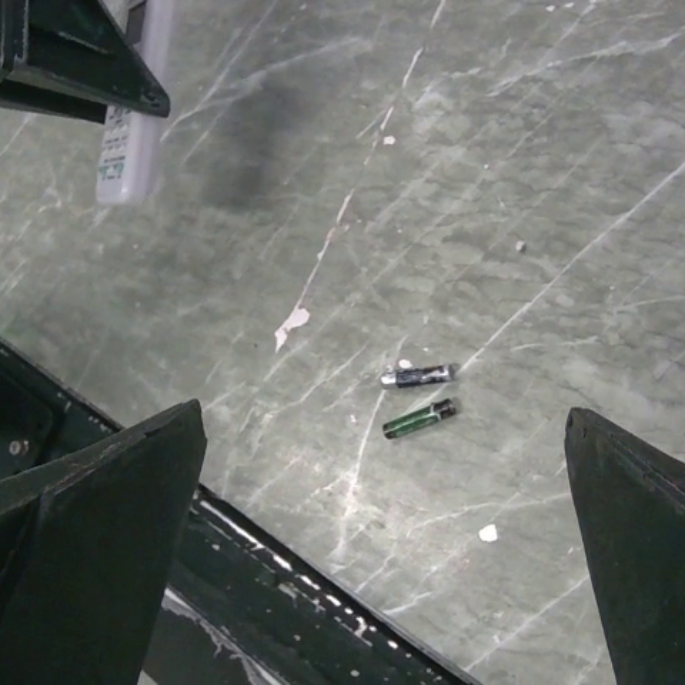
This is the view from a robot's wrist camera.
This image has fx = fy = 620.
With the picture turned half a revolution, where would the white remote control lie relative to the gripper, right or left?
right
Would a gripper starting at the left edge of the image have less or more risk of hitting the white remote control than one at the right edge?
more
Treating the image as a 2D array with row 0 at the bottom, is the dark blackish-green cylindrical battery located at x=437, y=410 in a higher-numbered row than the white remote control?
no
